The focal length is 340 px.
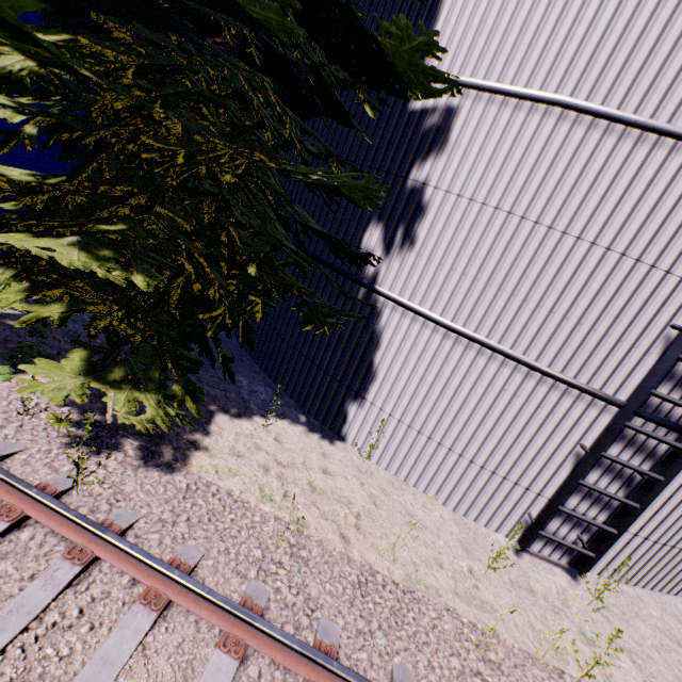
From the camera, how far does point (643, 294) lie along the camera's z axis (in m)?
4.37

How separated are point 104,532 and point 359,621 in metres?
2.59

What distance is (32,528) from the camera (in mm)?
3107

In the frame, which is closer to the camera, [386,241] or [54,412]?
[54,412]

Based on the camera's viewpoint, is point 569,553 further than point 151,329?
Yes

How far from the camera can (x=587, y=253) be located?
443 centimetres

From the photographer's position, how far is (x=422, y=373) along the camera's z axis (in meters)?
5.50

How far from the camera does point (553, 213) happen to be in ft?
14.7

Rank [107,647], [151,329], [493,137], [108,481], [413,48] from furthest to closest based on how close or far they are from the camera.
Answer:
1. [151,329]
2. [493,137]
3. [413,48]
4. [108,481]
5. [107,647]

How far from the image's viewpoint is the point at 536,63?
4312 mm

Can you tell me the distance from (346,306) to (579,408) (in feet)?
12.6

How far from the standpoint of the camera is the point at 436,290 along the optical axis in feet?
17.2

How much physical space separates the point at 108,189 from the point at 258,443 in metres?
4.57

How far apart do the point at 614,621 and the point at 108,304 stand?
866cm

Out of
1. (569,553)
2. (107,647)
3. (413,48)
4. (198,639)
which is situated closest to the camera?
(107,647)

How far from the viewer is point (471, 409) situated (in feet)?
17.5

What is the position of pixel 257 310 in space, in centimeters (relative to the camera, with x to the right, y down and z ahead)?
(-125, -46, 511)

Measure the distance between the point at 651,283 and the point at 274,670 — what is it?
231 inches

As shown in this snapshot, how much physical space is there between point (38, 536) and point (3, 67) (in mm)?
4690

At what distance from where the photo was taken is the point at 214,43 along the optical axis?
5.51 meters

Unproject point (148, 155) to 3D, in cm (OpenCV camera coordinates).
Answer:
(-202, -195, 358)

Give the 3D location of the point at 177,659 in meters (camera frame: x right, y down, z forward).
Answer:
(-1.29, 2.50, 2.68)
